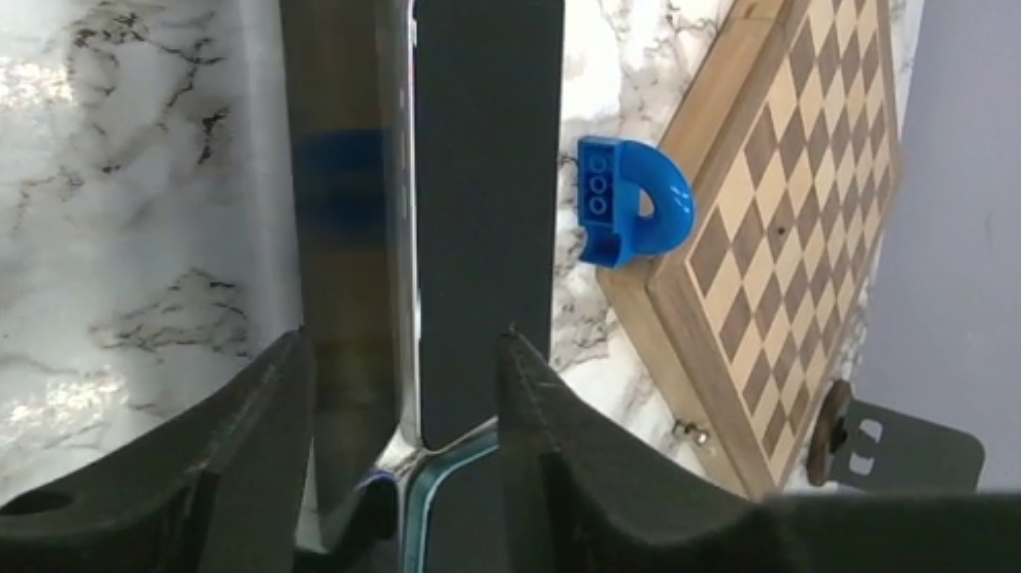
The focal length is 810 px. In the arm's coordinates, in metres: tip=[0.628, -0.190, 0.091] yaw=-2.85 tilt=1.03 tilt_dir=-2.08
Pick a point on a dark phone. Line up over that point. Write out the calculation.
Dark phone: at (485, 38)
Going straight down, the gripper lands at: (209, 291)
Error right in the image ~ 0.087 m
Error up in the image ~ 0.057 m
Image right, in the arm's axes = (cos(yaw), sin(yaw)) = (cos(-2.85), sin(-2.85)) = (-0.958, -0.287)
Image up, in the arm's axes = (-sin(yaw), cos(yaw)) = (0.287, -0.958)
Move = error right * image right + error up * image up = 0.087 * (-0.958, -0.287) + 0.057 * (0.287, -0.958) = (-0.067, -0.080) m
Goal = tip + move = (0.628, -0.190) + (-0.067, -0.080) = (0.561, -0.270) m
Length of the move = sqrt((-0.067)**2 + (-0.080)**2) = 0.104 m
Already lined up (within 0.02 m)? 0.104 >= 0.02, so no
